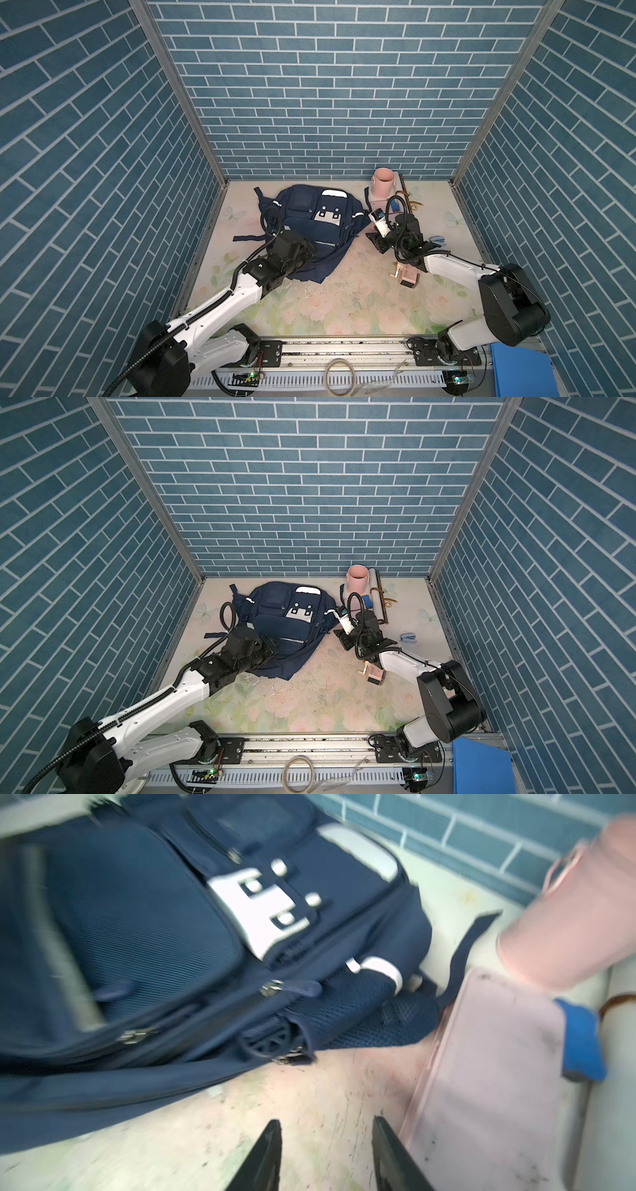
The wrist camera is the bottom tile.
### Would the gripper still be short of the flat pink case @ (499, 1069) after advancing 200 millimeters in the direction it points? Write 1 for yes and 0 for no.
0

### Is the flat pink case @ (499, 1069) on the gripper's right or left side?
right

